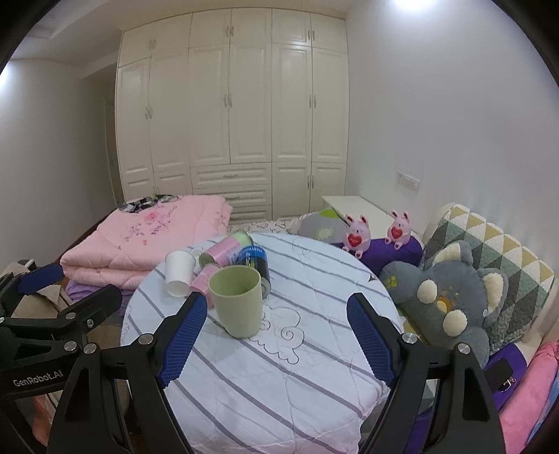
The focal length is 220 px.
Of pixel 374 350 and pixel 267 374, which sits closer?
pixel 374 350

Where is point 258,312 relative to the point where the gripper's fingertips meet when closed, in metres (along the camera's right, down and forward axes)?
(-0.027, 0.071, 0.176)

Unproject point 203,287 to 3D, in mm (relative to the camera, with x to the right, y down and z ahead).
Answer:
(-129, 87, 367)

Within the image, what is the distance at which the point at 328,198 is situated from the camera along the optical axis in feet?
5.97

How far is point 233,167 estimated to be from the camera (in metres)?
1.94

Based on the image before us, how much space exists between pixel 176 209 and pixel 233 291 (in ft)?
3.75

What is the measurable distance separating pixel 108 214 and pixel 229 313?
12.239 feet

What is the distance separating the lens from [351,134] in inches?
73.49

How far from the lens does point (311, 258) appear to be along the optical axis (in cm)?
53.5

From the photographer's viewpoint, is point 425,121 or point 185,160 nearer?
point 425,121

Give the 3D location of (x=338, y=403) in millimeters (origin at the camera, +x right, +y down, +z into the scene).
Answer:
(83, 218, 216)

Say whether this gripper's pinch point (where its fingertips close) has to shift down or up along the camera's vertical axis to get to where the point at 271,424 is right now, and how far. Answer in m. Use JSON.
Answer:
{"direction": "down", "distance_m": 0.191}

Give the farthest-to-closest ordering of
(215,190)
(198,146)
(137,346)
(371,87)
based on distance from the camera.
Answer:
(215,190) → (198,146) → (371,87) → (137,346)

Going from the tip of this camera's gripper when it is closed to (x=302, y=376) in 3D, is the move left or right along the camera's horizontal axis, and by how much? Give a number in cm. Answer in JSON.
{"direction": "right", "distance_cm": 3.7}

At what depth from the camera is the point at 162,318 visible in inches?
13.73

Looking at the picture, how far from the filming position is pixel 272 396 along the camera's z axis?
0.23m

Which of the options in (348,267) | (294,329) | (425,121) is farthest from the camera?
(425,121)

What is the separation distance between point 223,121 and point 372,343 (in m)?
2.06

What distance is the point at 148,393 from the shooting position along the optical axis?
0.05m

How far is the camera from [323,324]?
34.7cm

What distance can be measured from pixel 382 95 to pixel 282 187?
4.269 ft

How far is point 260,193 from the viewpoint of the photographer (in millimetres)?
2095

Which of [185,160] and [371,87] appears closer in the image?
[371,87]

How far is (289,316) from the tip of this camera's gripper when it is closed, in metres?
0.26

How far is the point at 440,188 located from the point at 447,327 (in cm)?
82.1

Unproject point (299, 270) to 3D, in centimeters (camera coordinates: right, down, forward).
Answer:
(5.5, 7.2, 49.3)

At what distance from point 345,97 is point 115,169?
3.55m
